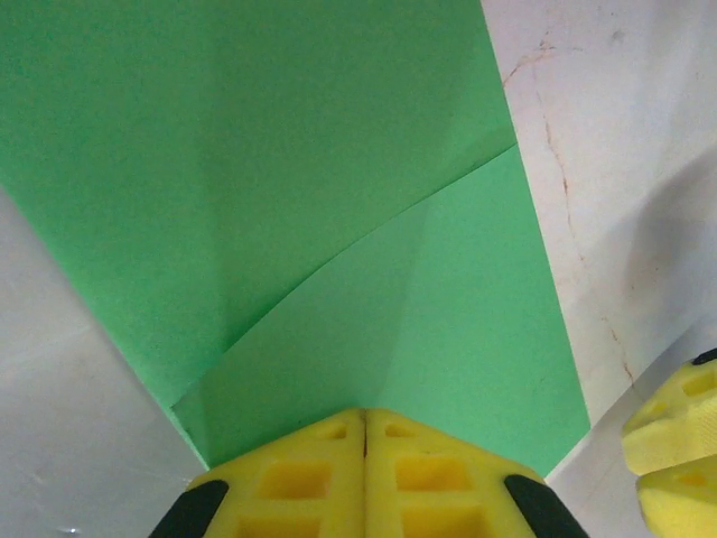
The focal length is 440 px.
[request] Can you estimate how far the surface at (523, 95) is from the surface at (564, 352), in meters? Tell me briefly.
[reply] The Euclidean distance from the surface at (564, 352) to the surface at (523, 95) measures 0.075 m.
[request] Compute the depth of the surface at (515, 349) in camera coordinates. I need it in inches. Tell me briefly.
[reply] The surface at (515, 349) appears at a camera distance of 4.8 in.
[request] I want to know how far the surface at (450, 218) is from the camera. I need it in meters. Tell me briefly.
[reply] Seen from the camera, the surface at (450, 218) lies at a depth of 0.103 m.
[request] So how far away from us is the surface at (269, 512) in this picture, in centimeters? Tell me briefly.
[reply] Relative to the camera, the surface at (269, 512) sits at a depth of 5.8 cm.
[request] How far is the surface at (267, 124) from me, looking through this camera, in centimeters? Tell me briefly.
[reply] The z-distance from the camera to the surface at (267, 124) is 7.9 cm.
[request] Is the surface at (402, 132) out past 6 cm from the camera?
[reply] yep
